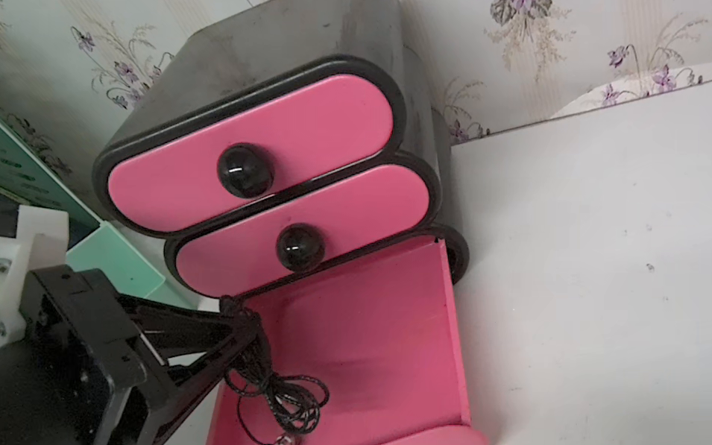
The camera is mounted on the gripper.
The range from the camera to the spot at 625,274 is 12.6 inches.
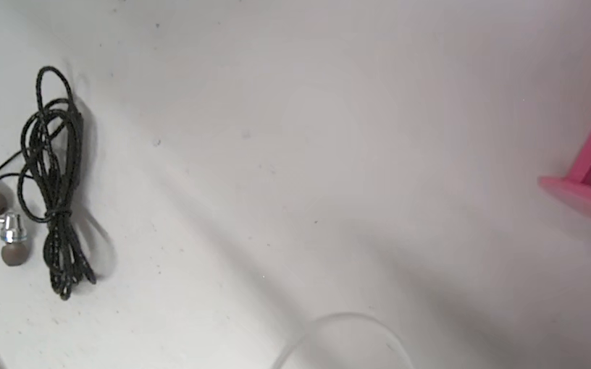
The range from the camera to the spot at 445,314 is 8.1 inches.
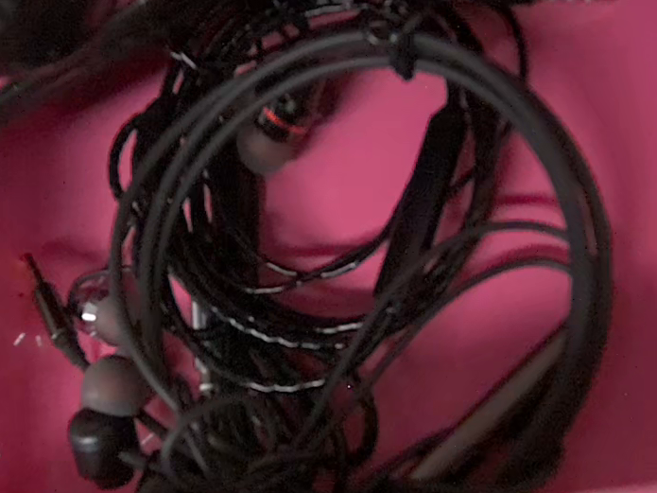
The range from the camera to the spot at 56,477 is 5.4 inches.
